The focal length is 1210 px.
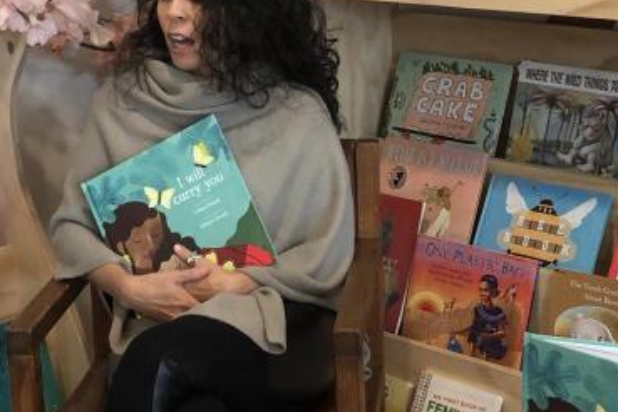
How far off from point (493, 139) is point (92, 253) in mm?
816

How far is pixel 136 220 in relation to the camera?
2155 millimetres

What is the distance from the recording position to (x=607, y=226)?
7.30ft

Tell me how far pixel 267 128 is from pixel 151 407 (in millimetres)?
604

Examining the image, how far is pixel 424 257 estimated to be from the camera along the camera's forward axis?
240 cm

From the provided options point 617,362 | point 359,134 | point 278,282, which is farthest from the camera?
point 359,134

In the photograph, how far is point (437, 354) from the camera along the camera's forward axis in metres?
2.32

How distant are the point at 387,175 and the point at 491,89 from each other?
276 mm

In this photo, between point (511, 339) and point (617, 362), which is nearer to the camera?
point (617, 362)

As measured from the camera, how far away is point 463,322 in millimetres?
2337

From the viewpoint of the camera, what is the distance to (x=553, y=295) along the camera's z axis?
7.28ft

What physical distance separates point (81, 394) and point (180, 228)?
34 centimetres

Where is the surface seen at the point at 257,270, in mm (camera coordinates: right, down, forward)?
(-89, 111, 2074)

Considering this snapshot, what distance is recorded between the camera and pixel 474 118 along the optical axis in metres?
2.41

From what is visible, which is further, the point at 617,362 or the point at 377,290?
the point at 377,290

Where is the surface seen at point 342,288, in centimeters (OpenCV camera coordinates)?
(6, 15, 212)

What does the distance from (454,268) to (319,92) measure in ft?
1.42

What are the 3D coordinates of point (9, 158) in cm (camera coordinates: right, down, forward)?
(-60, -10, 241)

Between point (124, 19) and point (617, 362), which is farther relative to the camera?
point (124, 19)

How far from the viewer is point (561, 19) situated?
2316 millimetres

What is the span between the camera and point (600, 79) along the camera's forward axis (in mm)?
2238

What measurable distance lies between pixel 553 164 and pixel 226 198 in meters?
0.64

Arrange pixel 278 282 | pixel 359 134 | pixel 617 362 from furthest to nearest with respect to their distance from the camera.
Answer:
pixel 359 134, pixel 278 282, pixel 617 362
